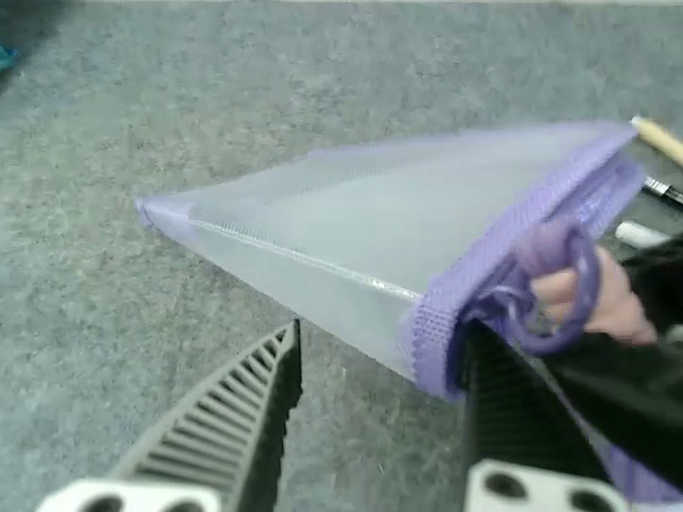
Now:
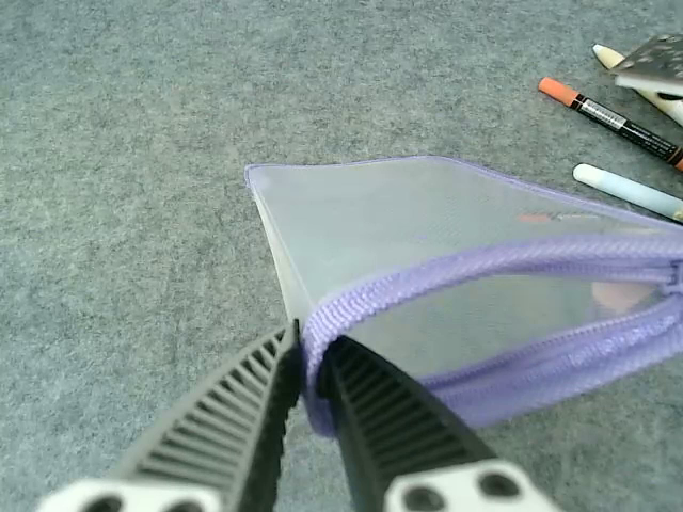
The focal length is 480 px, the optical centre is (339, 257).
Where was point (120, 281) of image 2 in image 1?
[127, 292]
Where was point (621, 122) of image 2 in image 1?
[661, 186]
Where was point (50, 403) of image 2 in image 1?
[25, 414]
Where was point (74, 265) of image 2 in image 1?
[82, 271]
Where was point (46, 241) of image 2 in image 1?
[59, 246]
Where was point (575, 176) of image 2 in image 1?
[617, 235]
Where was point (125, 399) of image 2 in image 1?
[108, 419]
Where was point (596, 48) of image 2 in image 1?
[631, 120]
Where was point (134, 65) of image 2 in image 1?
[179, 100]
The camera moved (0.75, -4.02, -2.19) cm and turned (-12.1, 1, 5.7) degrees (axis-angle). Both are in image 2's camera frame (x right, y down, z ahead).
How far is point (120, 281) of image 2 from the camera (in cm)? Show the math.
In image 1: (127, 292)
Lens distortion: small
With the camera's turn undone = (127, 292) rotated by (12.1, -1, -5.7) degrees = (116, 212)
Parallax in y = 212 - 281 = -69 px
Pixels from centre = 212 - 257 = -45 px
Depth = (focal length · move down - pixels from centre · move ahead) / parallax = (480 · (-4.02) - (-45) · (-2.19)) / (-69) = (-1929.6 - 98.55) / (-69) = -2028.15 / (-69) = 29.4 cm
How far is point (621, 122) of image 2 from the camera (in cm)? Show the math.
In image 1: (661, 186)
Lens distortion: small
With the camera's turn undone = (661, 186) rotated by (12.1, -1, -5.7) degrees = (655, 45)
Parallax in y = 45 - 122 = -77 px
Pixels from centre = 45 - 257 = -212 px
Depth = (focal length · move down - pixels from centre · move ahead) / parallax = (480 · (-4.02) - (-212) · (-2.19)) / (-77) = (-1929.6 - 464.28) / (-77) = -2393.88 / (-77) = 31.1 cm
